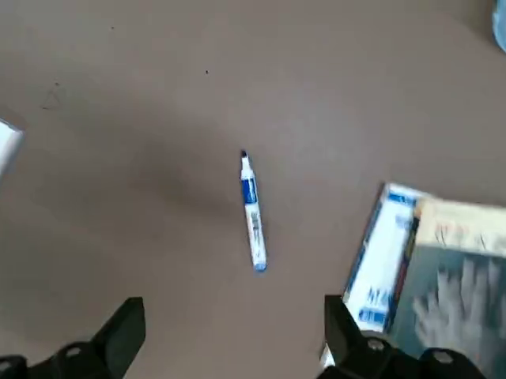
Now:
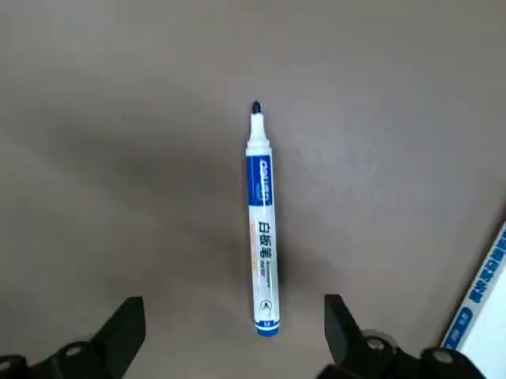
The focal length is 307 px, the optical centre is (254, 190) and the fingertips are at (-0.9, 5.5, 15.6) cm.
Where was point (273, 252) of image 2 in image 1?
[259, 226]
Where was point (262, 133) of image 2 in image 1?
[248, 167]
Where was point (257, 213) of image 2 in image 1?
[250, 208]
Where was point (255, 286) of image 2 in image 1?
[252, 245]
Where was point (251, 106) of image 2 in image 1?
[241, 152]
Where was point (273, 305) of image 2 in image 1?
[262, 254]
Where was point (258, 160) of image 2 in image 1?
[247, 181]
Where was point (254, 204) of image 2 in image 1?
[248, 203]
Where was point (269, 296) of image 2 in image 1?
[260, 250]
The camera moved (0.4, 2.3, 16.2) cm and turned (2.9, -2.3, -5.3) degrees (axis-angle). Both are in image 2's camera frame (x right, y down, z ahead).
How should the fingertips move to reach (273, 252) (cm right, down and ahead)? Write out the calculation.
In image 1: (259, 226)
Lens distortion: small
Corrected for the turn = (259, 226) rotated by (-2.9, 2.3, 5.3) degrees = (267, 243)
Disparity in y = 243 - 252 = -9 px, too small to triangulate
Depth: about 17.6 cm
Right of the camera = (x - centre x) * depth / focal length = (273 - 254) * 17.6 / 307 = 1.1 cm
Down from the camera = (y - centre y) * depth / focal length = (252 - 190) * 17.6 / 307 = 3.6 cm
Offset = (right, down, depth) - fingertips = (1.1, 3.6, 17.6) - (-0.9, 5.5, 15.6) = (2.0, -1.9, 2.0) cm
If I closed now, would that point be between the fingertips? no
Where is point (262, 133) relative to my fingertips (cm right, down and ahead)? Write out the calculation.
In image 1: (248, 167)
Lens distortion: small
Corrected for the turn = (248, 167) rotated by (-2.9, 2.3, 5.3) degrees = (262, 183)
Disparity in y = 183 - 133 = 50 px
Pixels from centre = 183 - 190 = -7 px
Depth = (focal length * move down - pixels from centre * move ahead) / disparity = (307 * 2.3 - (-7) * 16.2) / 50 = (706.1 - (-113.4)) / 50 = 819.5 / 50 = 16.4 cm
Right of the camera = (x - centre x) * depth / focal length = (262 - 254) * 16.4 / 307 = 0.4 cm
Down from the camera = (y - centre y) * depth / focal length = (133 - 190) * 16.4 / 307 = -3.0 cm
Offset = (right, down, depth) - fingertips = (0.4, -3.0, 16.4) - (-0.9, 5.5, 15.6) = (1.3, -8.5, 0.8) cm
If I closed now, would that point be between the fingertips? no
